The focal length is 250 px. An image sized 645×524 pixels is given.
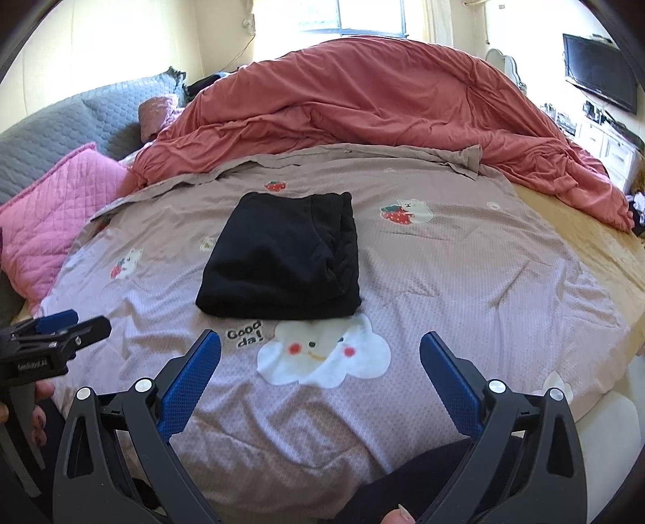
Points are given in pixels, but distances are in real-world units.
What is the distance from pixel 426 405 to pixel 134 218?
2.504 ft

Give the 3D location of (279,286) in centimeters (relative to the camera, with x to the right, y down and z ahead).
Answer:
(-4.6, 2.4, 27.8)

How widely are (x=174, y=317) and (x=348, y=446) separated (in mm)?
271

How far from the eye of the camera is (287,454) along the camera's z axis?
172mm

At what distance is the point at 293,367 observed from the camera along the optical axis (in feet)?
0.779

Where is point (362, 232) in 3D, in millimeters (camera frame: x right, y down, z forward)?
(69, -53, 397)

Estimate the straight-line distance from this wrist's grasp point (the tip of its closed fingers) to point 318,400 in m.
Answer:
0.116

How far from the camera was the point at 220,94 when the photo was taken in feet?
2.012

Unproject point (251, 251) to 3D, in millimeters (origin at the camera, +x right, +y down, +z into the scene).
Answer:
(-86, -17, 301)

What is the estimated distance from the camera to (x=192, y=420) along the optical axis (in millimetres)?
191

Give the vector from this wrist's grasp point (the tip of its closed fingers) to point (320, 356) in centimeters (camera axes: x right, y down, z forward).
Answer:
(-0.1, 5.8, 11.5)

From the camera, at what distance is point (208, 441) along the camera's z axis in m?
0.177

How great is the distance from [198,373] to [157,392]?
26mm

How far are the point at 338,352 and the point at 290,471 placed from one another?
0.435 ft

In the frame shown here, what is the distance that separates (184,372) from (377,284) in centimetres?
26.3

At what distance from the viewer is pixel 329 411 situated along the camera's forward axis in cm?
19.7

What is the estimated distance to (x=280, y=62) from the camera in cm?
56.6

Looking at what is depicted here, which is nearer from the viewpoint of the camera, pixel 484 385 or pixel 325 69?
pixel 484 385

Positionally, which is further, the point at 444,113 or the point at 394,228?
the point at 444,113

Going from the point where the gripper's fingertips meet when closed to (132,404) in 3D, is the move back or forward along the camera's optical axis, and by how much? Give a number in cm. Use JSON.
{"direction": "back", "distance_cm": 7.8}

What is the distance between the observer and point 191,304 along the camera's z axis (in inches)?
12.18

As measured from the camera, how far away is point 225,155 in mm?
651

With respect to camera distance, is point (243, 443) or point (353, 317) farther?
point (353, 317)

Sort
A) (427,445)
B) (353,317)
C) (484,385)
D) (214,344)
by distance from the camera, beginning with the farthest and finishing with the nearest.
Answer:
1. (353,317)
2. (427,445)
3. (214,344)
4. (484,385)

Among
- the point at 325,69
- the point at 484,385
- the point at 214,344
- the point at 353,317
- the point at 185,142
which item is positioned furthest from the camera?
the point at 185,142

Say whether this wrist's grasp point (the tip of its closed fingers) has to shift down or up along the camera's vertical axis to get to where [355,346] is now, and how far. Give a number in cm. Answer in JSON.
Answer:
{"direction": "down", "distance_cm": 4.8}

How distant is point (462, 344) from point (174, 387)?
26.4 cm
